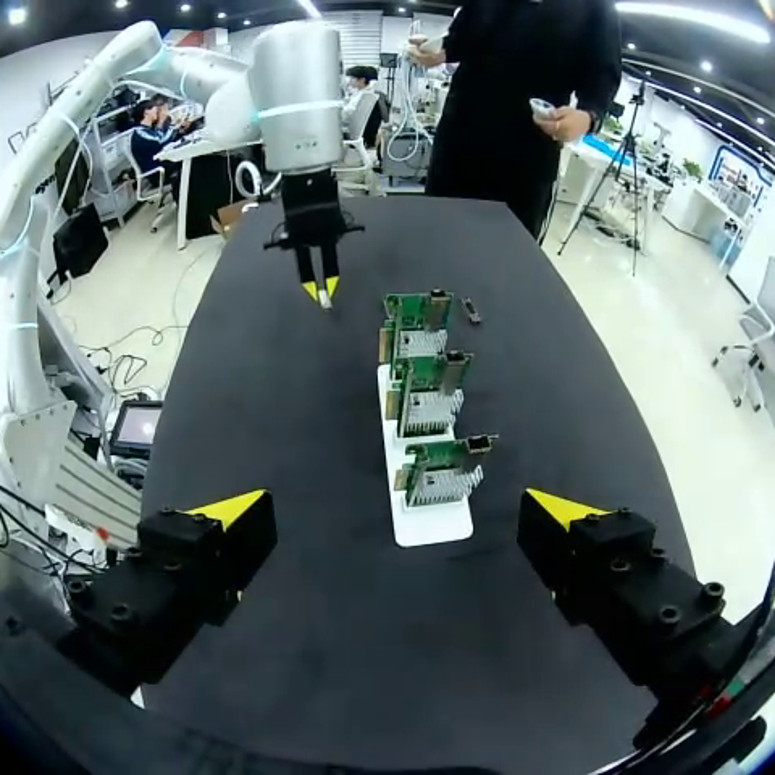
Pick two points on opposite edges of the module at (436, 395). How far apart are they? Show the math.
True size ≈ 6.4 cm
Opposite edges: (393, 386), (463, 401)
Size in the image = √((463 − 393)² + (401 − 386)²) = 72 px
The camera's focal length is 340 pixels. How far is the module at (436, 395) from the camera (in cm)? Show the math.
Depth = focal length × true size / size in the image = 340 × 6.4 / 72 = 30.2 cm
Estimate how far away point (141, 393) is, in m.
1.202
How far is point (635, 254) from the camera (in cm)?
235.3
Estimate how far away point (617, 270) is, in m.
2.158
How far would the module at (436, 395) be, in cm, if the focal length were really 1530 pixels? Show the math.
Depth = focal length × true size / size in the image = 1530 × 6.4 / 72 = 136.0 cm
